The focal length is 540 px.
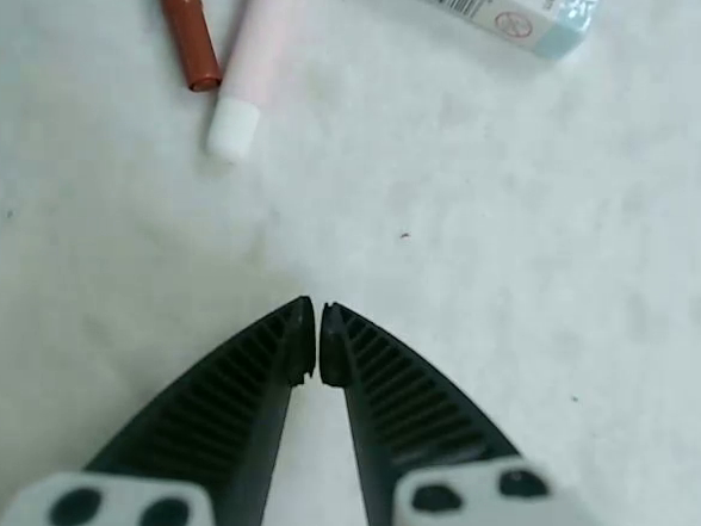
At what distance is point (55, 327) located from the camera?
0.162m

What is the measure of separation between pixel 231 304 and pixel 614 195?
0.457ft

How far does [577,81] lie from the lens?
0.195 meters

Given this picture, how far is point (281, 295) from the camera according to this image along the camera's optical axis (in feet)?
0.561

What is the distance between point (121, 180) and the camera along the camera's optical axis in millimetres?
169

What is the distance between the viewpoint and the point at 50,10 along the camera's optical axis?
172mm

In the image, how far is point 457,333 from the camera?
0.589 feet

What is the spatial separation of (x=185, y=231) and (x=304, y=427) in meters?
0.072

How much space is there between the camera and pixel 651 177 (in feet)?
0.641

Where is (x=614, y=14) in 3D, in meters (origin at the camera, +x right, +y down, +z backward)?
(0.099, -0.093, -0.200)

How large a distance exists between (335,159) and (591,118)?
9.6 cm

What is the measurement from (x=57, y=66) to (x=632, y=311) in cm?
20.8

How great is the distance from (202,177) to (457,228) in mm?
86

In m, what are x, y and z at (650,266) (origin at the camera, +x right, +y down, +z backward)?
(0.107, 0.001, -0.191)

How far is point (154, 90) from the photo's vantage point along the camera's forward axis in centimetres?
17.4

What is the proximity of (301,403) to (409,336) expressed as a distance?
1.61 inches

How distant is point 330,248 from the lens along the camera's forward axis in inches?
6.94

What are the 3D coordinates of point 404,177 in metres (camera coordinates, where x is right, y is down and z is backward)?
(0.019, -0.029, -0.183)
